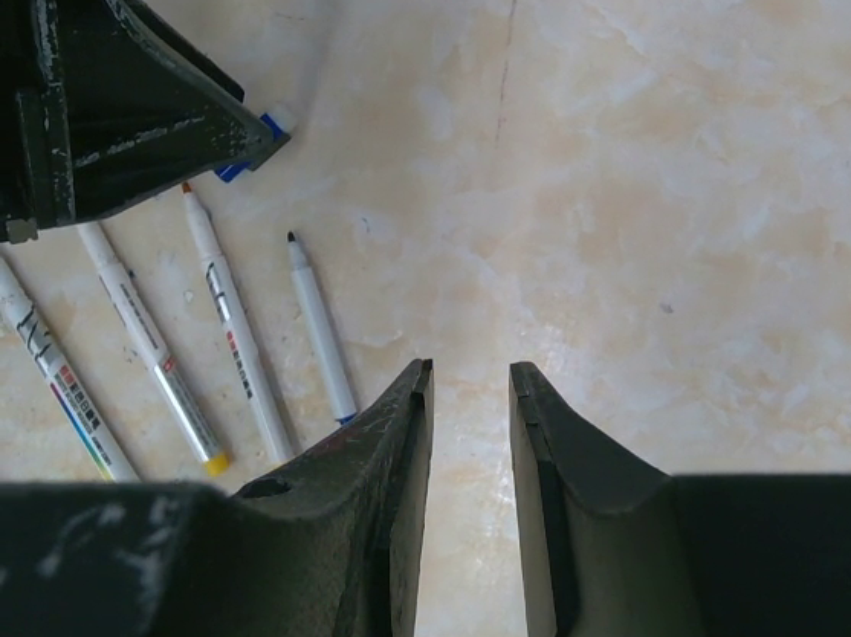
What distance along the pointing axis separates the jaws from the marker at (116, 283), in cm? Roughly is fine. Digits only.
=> 8
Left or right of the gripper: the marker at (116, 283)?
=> left
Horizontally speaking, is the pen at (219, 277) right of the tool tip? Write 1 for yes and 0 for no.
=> 0
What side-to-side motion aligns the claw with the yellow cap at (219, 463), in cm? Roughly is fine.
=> 11 left
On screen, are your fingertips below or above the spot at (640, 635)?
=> above
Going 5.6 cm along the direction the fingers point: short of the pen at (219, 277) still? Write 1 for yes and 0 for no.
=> 1
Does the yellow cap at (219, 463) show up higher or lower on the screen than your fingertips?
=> lower
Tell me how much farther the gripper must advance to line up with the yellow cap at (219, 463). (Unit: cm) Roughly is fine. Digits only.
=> 3
